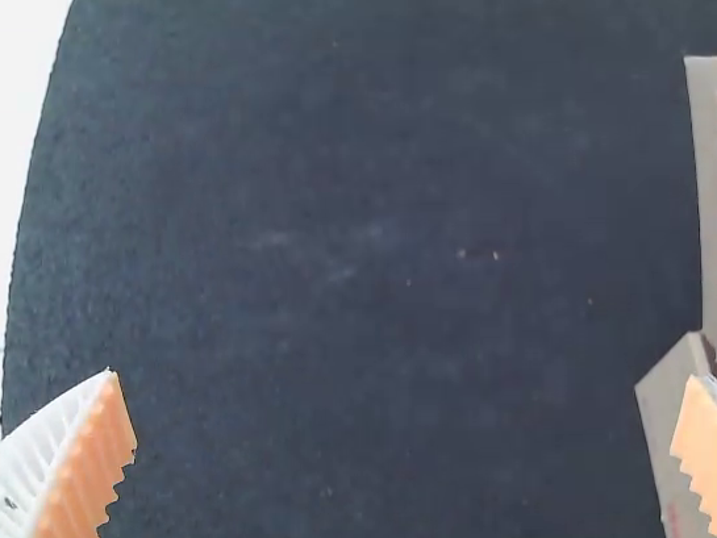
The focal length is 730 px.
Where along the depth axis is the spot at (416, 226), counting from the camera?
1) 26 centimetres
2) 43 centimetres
2) 43 centimetres
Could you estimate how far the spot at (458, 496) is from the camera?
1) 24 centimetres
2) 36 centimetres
2) 36 centimetres
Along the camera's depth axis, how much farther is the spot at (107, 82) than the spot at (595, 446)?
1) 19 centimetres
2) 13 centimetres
2) 13 centimetres
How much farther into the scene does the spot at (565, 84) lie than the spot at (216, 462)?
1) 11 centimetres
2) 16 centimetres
1) 11 centimetres
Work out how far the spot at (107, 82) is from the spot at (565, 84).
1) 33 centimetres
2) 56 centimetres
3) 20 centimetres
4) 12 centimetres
1) 33 centimetres
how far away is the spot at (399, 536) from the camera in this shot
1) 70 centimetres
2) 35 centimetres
2) 35 centimetres
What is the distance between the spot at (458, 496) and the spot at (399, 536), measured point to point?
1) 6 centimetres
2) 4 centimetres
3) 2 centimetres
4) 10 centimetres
2) 4 centimetres
